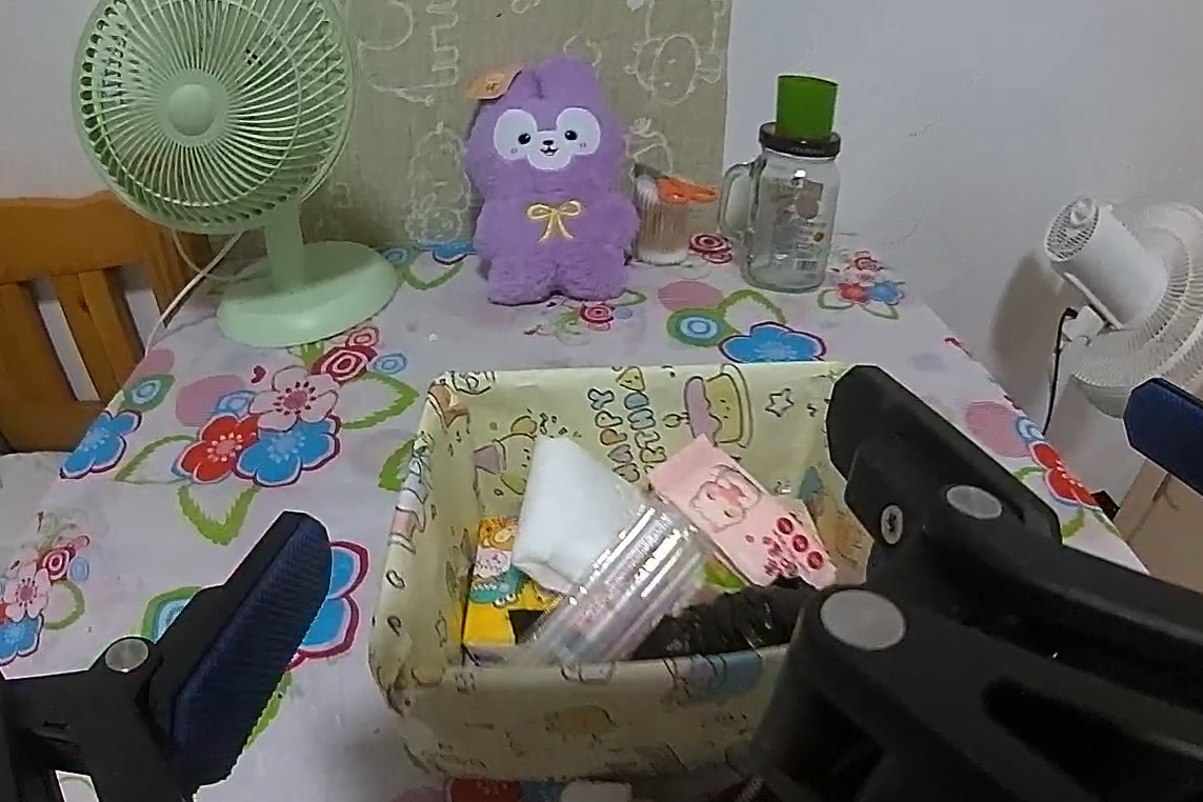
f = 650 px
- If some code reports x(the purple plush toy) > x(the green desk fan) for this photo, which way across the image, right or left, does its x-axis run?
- Right.
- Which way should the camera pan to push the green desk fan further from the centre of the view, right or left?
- Right.
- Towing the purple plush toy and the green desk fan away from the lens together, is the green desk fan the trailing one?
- Yes.
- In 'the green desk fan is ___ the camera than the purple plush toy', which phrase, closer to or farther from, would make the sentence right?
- Closer to.
